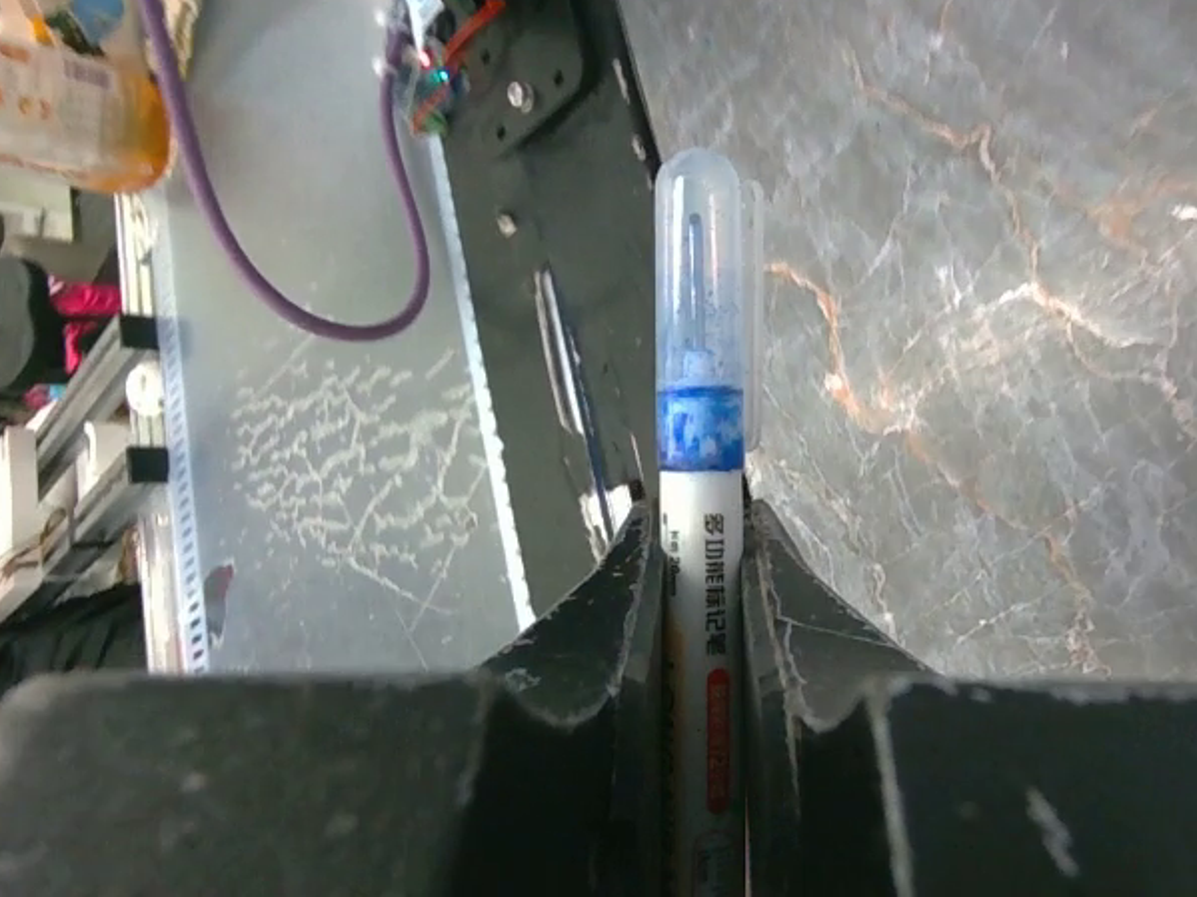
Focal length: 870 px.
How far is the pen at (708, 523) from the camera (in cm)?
11.4
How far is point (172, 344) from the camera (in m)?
0.64
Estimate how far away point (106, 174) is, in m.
0.63
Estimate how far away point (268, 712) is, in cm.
3.3
